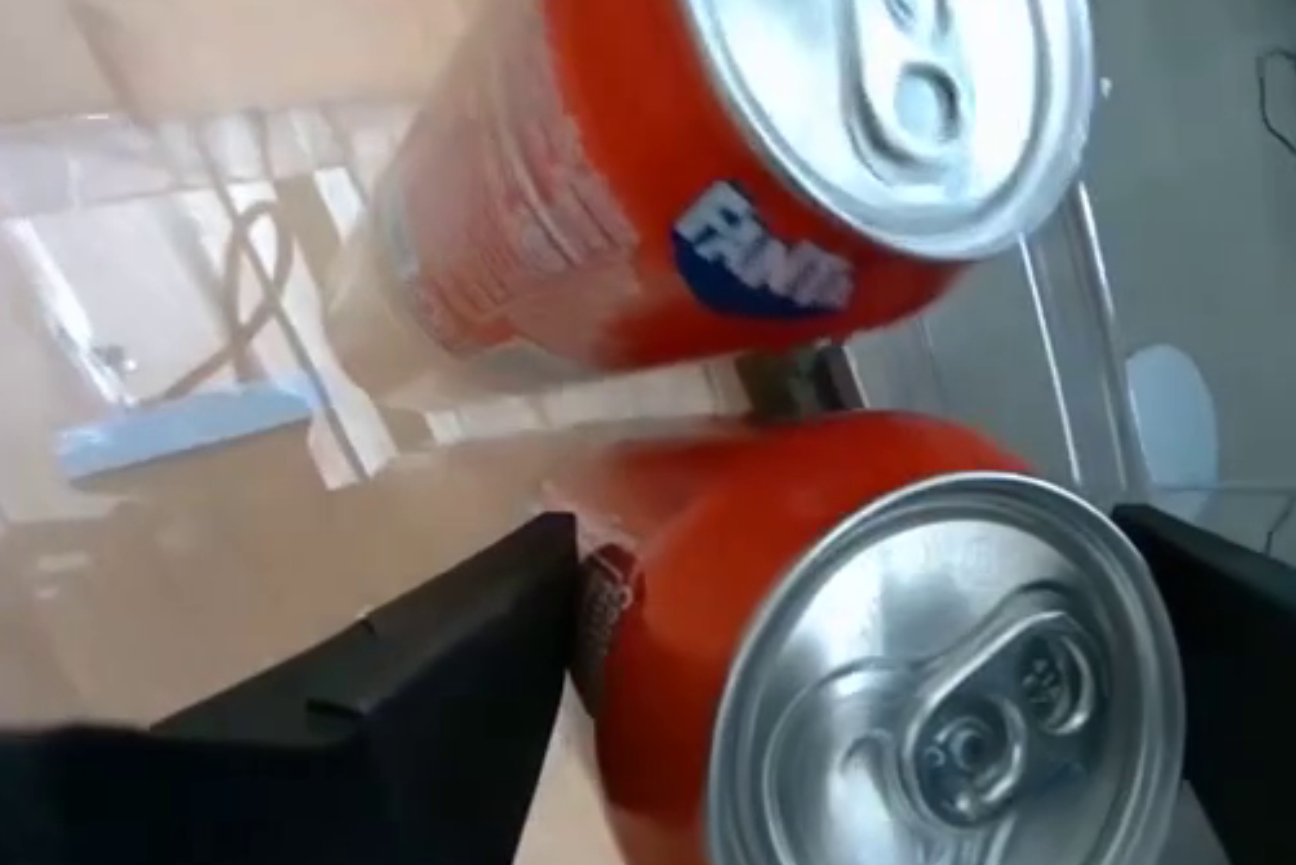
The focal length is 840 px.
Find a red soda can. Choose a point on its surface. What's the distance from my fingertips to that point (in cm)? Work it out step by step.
Where the fingertips would meet: pixel (846, 554), depth: about 10.9 cm
Red soda can: pixel (881, 677), depth: about 7.9 cm
Forward = object depth - fingertip depth = 7.9 - 10.9 = -3.0 cm
Right of the fingertips: about 0.1 cm
Down from the fingertips: about 0.7 cm
Distance = sqrt(forward^2 + right^2 + down^2) = sqrt((-3.0)^2 + 0.1^2 + 0.7^2) = 3.1 cm
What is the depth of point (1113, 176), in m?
1.683
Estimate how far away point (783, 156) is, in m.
0.068
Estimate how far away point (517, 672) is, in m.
0.084
